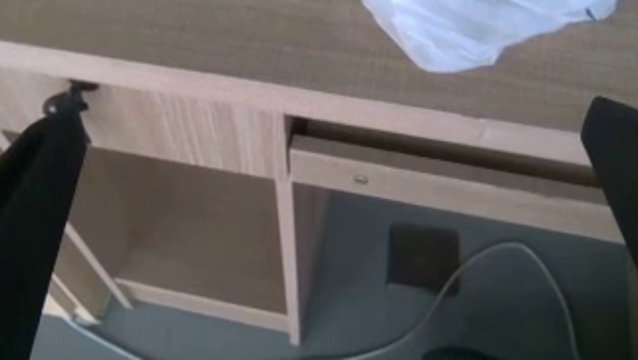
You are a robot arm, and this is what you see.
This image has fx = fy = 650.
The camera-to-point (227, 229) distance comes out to 980 millimetres.
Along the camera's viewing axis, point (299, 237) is 697 millimetres out.
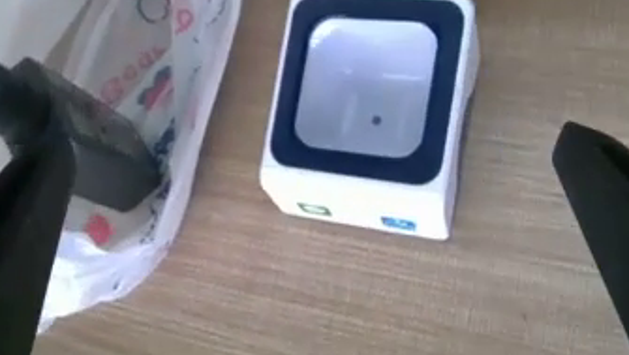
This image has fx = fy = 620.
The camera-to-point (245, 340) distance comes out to 361 millimetres.
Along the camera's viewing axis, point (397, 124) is 310 millimetres out.
